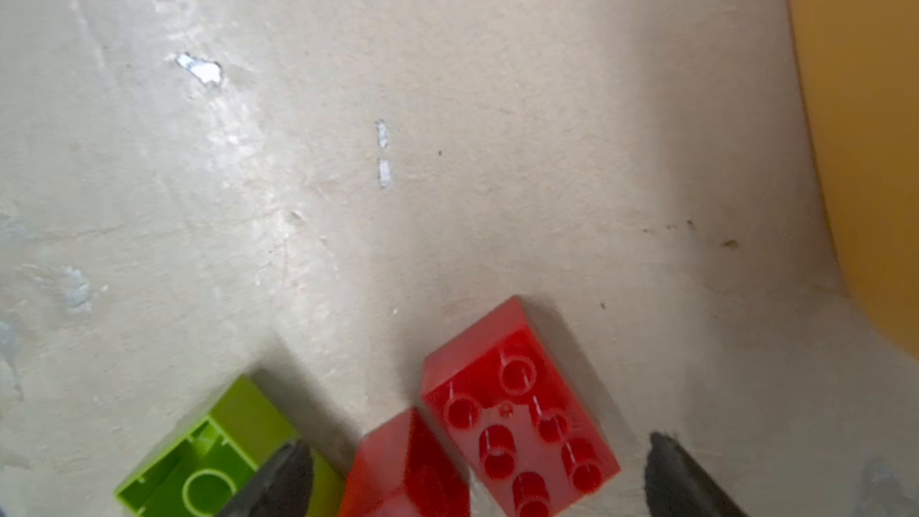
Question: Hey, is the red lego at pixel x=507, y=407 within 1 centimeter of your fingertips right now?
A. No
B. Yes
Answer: A

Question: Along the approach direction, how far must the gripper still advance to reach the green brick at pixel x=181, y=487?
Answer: 0.6 inches

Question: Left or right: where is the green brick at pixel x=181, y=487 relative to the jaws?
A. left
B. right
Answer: A

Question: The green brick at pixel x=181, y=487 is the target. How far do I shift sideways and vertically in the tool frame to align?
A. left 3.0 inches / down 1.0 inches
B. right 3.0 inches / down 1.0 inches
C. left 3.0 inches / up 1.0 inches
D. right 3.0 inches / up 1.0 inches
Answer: A

